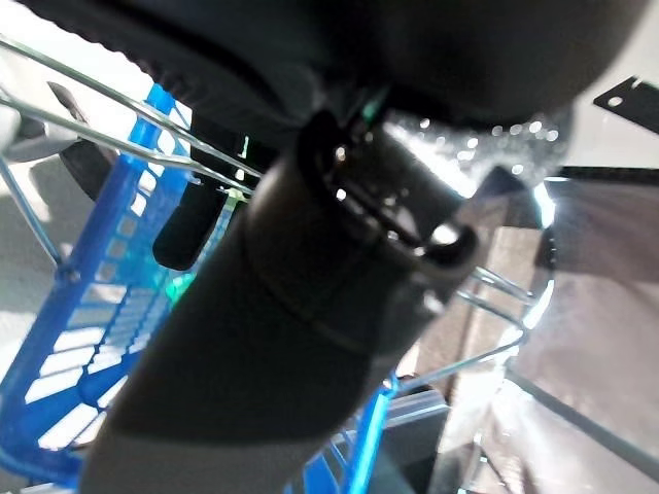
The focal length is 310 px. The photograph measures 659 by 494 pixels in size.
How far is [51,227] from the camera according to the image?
0.433m

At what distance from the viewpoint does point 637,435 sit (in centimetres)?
56.9

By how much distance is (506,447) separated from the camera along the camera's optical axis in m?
0.794

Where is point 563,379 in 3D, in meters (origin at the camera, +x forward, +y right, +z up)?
(0.693, 0.519, -0.262)

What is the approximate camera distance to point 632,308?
2.029 ft

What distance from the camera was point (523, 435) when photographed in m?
0.771

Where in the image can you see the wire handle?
(95, 135)

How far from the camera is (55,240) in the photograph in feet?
1.437

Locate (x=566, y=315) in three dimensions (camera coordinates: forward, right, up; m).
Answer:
(0.724, 0.549, -0.124)

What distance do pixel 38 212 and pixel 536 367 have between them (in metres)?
1.001

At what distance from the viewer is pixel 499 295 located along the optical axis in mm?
710

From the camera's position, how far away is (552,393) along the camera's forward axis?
0.701 metres

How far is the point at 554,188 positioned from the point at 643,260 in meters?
0.214

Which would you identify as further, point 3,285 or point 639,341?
point 639,341

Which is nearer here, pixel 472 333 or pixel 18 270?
pixel 18 270

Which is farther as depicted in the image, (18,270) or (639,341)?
(639,341)

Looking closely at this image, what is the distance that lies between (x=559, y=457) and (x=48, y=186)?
111.3cm

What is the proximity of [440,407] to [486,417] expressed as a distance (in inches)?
7.90
